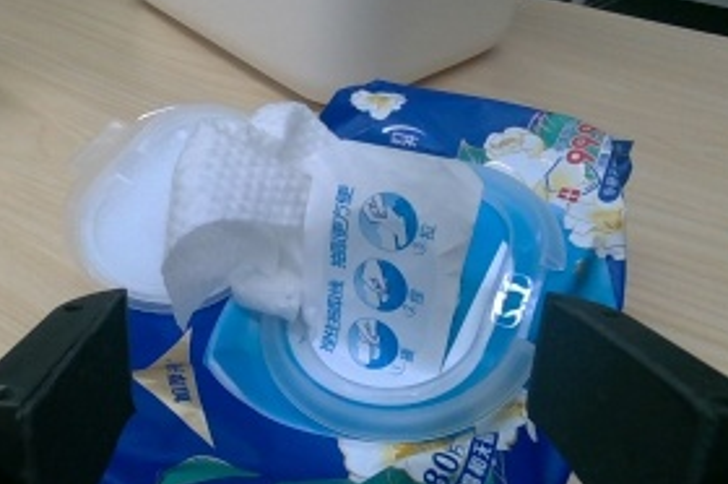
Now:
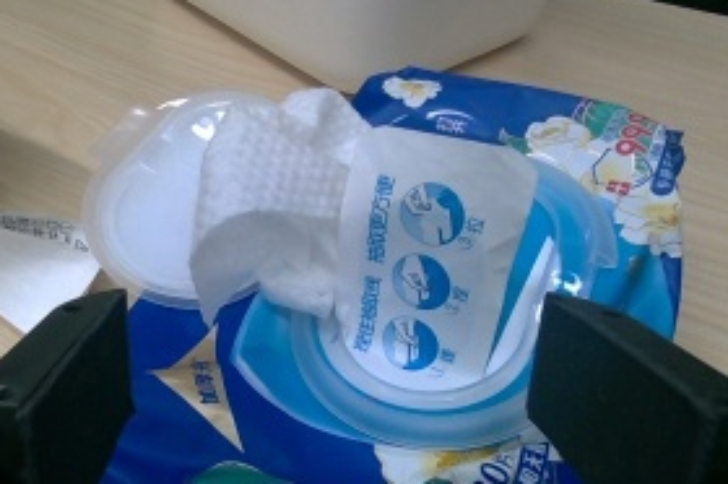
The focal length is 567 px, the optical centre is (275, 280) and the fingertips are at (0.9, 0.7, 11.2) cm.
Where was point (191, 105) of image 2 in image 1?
[168, 118]
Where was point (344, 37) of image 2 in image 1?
[317, 51]
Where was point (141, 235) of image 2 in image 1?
[118, 243]
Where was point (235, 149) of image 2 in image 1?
[204, 162]
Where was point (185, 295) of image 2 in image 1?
[160, 300]
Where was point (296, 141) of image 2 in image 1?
[262, 154]
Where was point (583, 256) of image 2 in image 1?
[534, 259]
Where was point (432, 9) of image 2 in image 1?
[401, 23]
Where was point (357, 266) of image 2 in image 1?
[322, 271]
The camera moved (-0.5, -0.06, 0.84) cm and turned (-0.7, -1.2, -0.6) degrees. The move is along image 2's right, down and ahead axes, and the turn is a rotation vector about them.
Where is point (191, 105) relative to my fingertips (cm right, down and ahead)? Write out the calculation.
In image 1: (168, 118)
Lens distortion: small
Corrected for the turn = (168, 118) rotated by (0.7, 1.2, 0.6) degrees = (182, 110)
Shift in x = 182 - 191 = -9 px, too small to triangulate
Estimated depth ~ 19.4 cm
Right of the camera = (x - centre x) * depth / focal length = (191 - 275) * 19.4 / 567 = -2.9 cm
Down from the camera = (y - centre y) * depth / focal length = (105 - 280) * 19.4 / 567 = -6.0 cm
Offset = (right, down, depth) - fingertips = (-2.9, -6.0, 19.4) - (0.9, 0.7, 11.2) = (-3.8, -6.7, 8.2) cm
Between the fingers? no
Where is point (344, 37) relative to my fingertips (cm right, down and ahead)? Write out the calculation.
In image 1: (317, 51)
Lens distortion: small
Corrected for the turn = (317, 51) rotated by (0.7, 1.2, 0.6) degrees = (332, 43)
Shift in x = 332 - 344 = -12 px
Pixels from centre = 332 - 275 = 57 px
Depth = (focal length * move right - pixels from centre * move ahead) / shift = (567 * (-0.5) - 57 * 0.84) / (-12) = (-283.5 - 47.88) / (-12) = -331.38 / (-12) = 27.6 cm
Right of the camera = (x - centre x) * depth / focal length = (344 - 275) * 27.6 / 567 = 3.4 cm
Down from the camera = (y - centre y) * depth / focal length = (37 - 280) * 27.6 / 567 = -11.8 cm
Offset = (right, down, depth) - fingertips = (3.4, -11.8, 27.6) - (0.9, 0.7, 11.2) = (2.5, -12.5, 16.4) cm
Between the fingers? no
